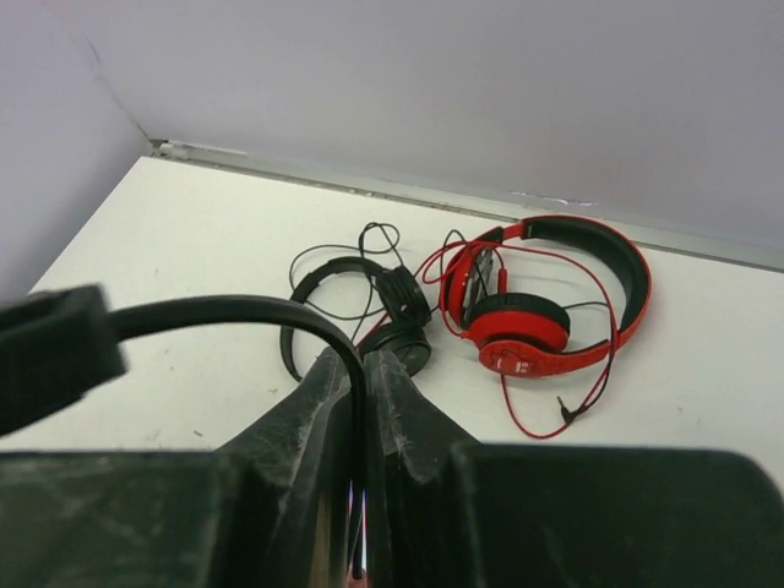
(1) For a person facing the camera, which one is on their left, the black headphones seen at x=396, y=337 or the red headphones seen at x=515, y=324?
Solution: the red headphones
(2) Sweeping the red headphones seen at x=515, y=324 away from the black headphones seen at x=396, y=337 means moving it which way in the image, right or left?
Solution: right
